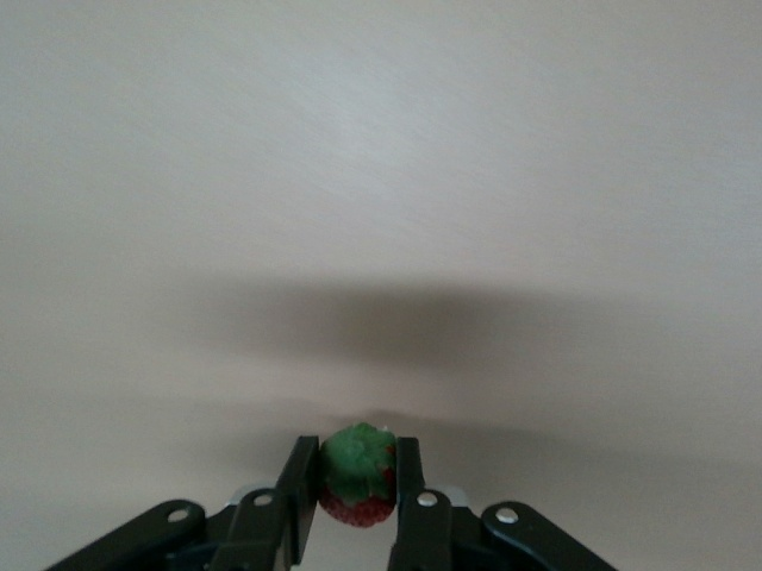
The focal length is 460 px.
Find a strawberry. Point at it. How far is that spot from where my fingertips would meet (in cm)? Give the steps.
Where the fingertips would meet: at (355, 465), depth ≈ 16.4 cm
Strawberry: at (358, 481), depth ≈ 14.0 cm
Ahead = object depth - fingertip depth = 14.0 - 16.4 = -2.4 cm
Right of the fingertips ≈ 0.3 cm
Down from the fingertips ≈ -0.4 cm
Straight-line distance = sqrt(ahead^2 + right^2 + down^2) = sqrt((-2.4)^2 + 0.3^2 + (-0.4)^2) = 2.5 cm
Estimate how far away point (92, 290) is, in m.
0.185
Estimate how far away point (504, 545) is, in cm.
10.1
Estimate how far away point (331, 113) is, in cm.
17.1
